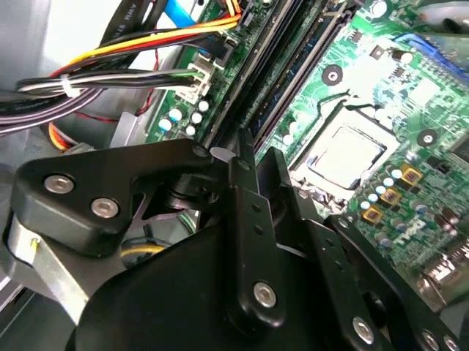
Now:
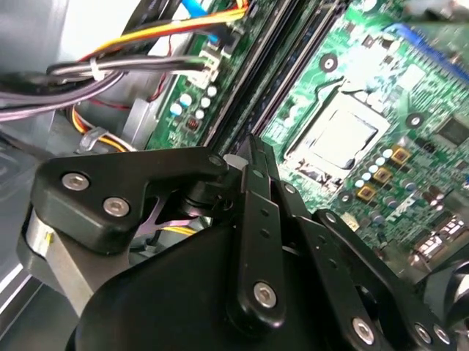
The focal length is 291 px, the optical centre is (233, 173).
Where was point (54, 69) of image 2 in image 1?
[22, 85]
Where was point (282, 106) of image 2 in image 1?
[281, 122]
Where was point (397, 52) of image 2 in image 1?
[409, 64]
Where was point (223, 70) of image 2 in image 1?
[216, 83]
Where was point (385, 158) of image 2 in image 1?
[393, 178]
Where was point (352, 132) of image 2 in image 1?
[358, 150]
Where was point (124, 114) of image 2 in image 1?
[112, 128]
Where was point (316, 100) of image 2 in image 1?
[318, 116]
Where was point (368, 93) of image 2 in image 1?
[377, 108]
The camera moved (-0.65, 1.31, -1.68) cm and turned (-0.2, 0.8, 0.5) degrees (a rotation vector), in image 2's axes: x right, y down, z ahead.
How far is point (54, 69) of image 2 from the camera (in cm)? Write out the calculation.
Match in image 1: (22, 85)
Lens distortion: small
With the camera's turn undone = (22, 85) rotated by (0.2, -0.8, -0.5) degrees = (15, 85)
Disparity in x = 15 - 54 = -39 px
Pixels from centre = 15 - 233 = -218 px
Depth = (focal length * move right - pixels from centre * move ahead) / disparity = (291 * (-0.65) - (-218) * (-1.68)) / (-39) = (-189.15 - 366.24) / (-39) = -555.39 / (-39) = 14.2 cm
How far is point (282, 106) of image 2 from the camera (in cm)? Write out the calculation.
Match in image 1: (281, 122)
Lens distortion: small
With the camera's turn undone = (281, 122) rotated by (0.2, -0.8, -0.5) degrees = (276, 121)
Disparity in y = 121 - 106 = 15 px
Pixels from centre = 121 - 173 = -52 px
Depth = (focal length * move down - pixels from centre * move ahead) / disparity = (291 * 1.31 - (-52) * (-1.68)) / 15 = (381.21 - 87.36) / 15 = 293.85 / 15 = 19.6 cm
